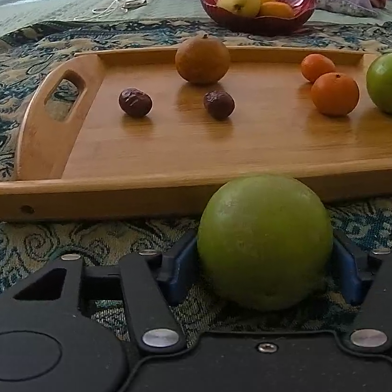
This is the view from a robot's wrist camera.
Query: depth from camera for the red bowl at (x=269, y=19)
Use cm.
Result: 51 cm
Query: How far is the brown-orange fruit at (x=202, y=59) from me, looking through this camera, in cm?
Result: 30 cm
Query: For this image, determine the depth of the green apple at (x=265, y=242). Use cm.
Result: 12 cm
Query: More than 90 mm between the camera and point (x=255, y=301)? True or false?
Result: True
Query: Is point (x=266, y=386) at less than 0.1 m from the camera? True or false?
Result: True
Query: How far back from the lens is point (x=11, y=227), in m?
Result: 0.19 m
